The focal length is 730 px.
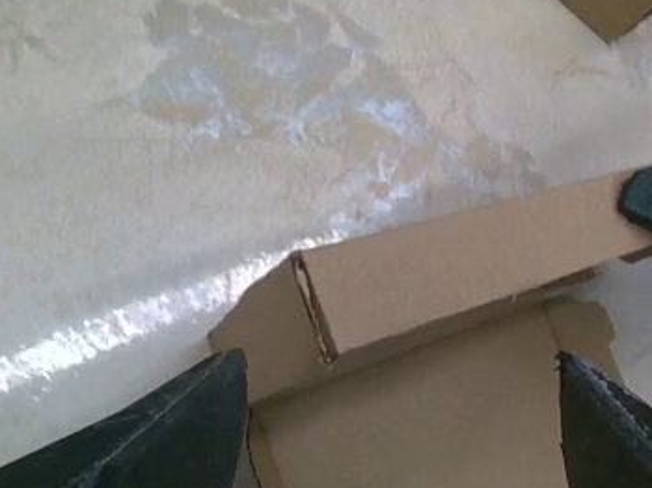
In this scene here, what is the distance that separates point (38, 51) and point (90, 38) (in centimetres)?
1.6

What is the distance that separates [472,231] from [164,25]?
0.140 m

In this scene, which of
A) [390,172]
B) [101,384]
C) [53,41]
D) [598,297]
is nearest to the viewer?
[101,384]

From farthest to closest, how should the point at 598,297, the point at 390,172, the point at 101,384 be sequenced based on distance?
1. the point at 598,297
2. the point at 390,172
3. the point at 101,384

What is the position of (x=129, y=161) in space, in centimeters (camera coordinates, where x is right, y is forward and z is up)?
(-5.9, 23.5, 2.5)

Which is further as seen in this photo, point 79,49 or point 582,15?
point 582,15

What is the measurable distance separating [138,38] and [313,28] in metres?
0.064

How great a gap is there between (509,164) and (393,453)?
0.417 ft

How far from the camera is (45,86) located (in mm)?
233

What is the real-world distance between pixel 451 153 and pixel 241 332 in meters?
0.126

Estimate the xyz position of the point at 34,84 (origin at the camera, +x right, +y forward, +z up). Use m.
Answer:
(-0.086, 0.232, 0.047)

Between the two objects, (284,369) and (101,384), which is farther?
(101,384)

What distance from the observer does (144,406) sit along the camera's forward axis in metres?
0.116

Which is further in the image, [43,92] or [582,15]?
[582,15]

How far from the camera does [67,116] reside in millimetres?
233

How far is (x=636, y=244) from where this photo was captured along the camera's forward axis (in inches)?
7.39

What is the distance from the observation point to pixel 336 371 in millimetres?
238

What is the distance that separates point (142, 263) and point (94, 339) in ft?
0.086

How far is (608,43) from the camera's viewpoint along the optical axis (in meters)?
0.339

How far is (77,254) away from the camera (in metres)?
0.221

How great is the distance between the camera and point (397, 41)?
0.289 metres

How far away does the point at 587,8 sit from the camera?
0.329 m

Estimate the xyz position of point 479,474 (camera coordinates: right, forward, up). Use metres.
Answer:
(0.053, 0.246, -0.080)
